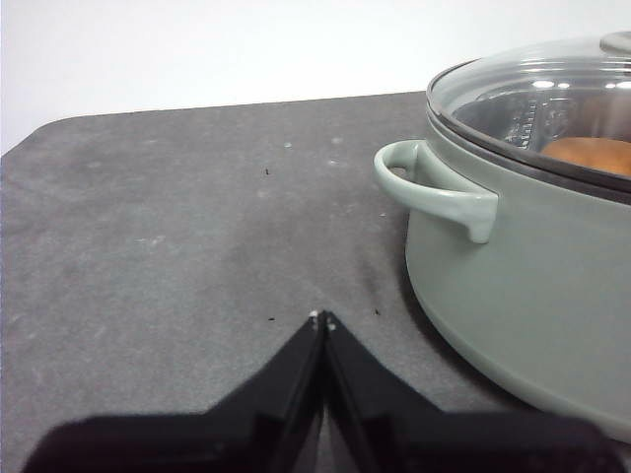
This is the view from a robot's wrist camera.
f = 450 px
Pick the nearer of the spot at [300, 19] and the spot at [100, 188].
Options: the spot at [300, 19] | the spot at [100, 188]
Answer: the spot at [100, 188]
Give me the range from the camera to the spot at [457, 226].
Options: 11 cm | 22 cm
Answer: 22 cm
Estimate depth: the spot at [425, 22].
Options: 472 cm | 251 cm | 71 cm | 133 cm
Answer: 71 cm
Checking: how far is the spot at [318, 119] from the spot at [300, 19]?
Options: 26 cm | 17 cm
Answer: 17 cm
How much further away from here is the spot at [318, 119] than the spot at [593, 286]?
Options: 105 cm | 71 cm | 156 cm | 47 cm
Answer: 47 cm
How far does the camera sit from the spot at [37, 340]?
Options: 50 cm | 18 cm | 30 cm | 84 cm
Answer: 30 cm
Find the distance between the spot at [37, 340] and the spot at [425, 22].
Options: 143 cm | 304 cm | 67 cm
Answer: 67 cm
